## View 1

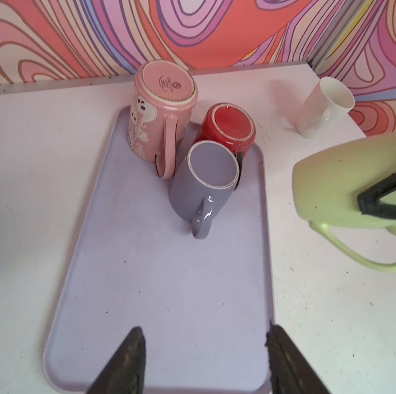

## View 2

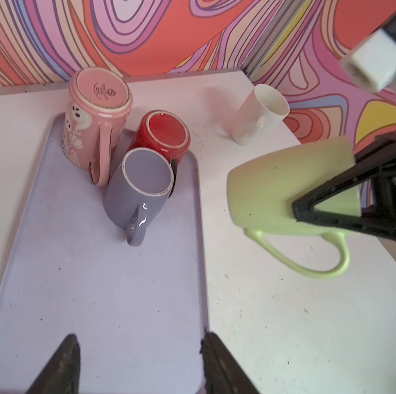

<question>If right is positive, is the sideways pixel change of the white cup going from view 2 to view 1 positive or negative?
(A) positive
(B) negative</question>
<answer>A</answer>
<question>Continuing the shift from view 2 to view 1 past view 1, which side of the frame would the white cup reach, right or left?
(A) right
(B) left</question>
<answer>A</answer>
